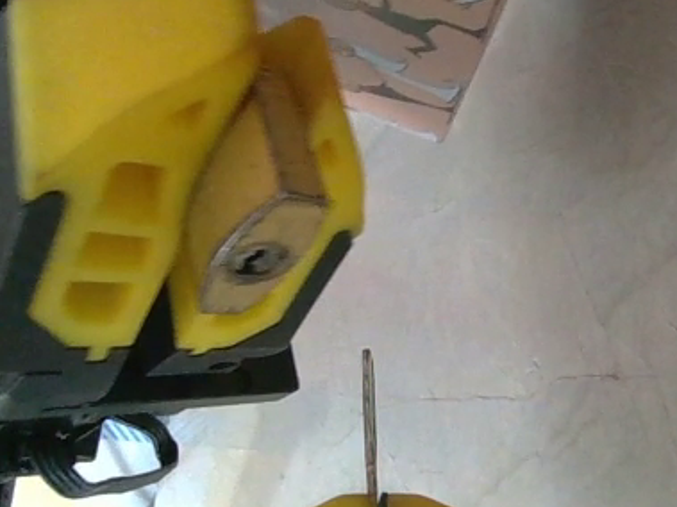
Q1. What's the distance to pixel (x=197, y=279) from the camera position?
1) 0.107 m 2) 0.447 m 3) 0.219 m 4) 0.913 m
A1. 1

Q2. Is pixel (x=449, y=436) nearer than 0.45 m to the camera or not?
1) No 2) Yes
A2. 2

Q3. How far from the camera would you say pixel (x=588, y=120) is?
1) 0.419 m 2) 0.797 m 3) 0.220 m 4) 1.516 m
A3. 3

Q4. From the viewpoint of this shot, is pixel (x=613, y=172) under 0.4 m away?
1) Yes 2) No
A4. 1

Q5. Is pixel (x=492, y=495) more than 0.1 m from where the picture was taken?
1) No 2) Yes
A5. 2

